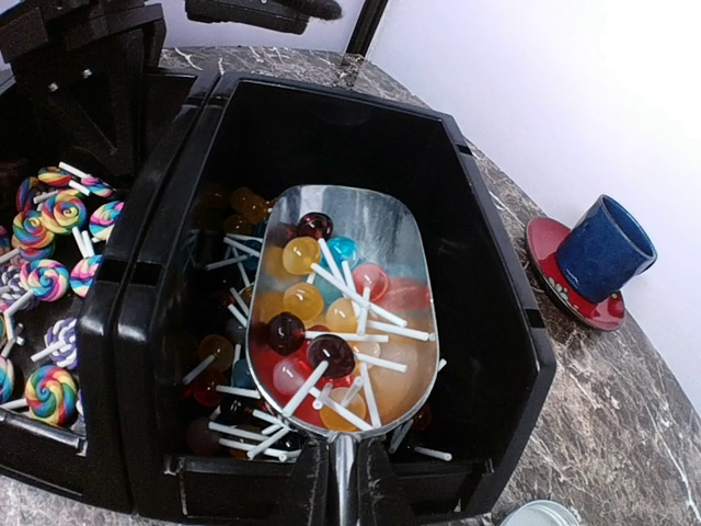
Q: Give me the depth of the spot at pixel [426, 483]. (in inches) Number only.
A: 3.9
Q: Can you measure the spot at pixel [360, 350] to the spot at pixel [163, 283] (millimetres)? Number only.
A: 71
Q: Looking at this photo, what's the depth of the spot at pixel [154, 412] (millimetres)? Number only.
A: 77
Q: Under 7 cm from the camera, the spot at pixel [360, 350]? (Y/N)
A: N
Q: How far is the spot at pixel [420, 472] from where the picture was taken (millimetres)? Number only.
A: 100
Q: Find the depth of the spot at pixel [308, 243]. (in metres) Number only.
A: 0.143
